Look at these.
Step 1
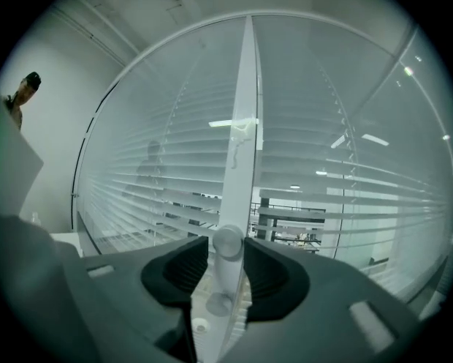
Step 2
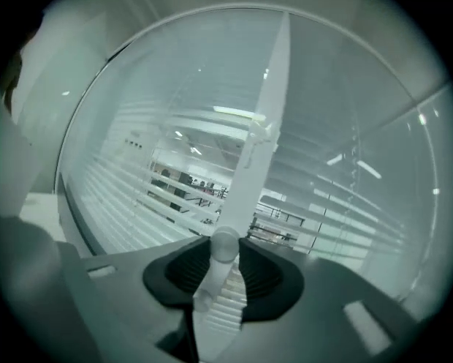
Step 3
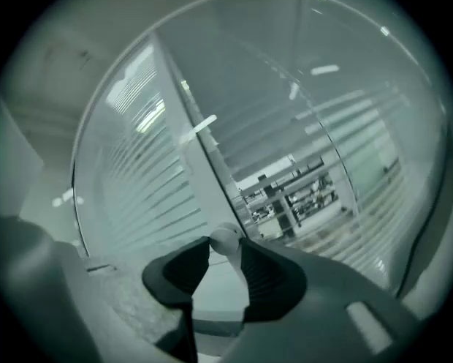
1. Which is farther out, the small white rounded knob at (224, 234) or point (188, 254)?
That would be the small white rounded knob at (224, 234).
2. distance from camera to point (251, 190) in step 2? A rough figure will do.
Around 10 cm.
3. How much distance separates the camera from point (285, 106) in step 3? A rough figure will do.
Close to 11 cm.
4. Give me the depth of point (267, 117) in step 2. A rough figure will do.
Roughly 10 cm from the viewpoint.
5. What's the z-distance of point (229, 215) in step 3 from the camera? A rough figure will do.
Somewhere near 11 cm.
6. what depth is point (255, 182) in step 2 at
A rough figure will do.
Maybe 10 cm.
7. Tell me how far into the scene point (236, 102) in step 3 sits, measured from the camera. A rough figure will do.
That's 12 cm.
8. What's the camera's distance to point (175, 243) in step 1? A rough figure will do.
About 8 cm.
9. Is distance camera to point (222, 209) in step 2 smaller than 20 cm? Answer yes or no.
Yes.
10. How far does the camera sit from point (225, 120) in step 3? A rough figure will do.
13 cm, roughly.
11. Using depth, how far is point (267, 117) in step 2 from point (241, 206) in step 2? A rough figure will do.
Looks like 9 cm.
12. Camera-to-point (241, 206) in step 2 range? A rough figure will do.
It's about 10 cm away.
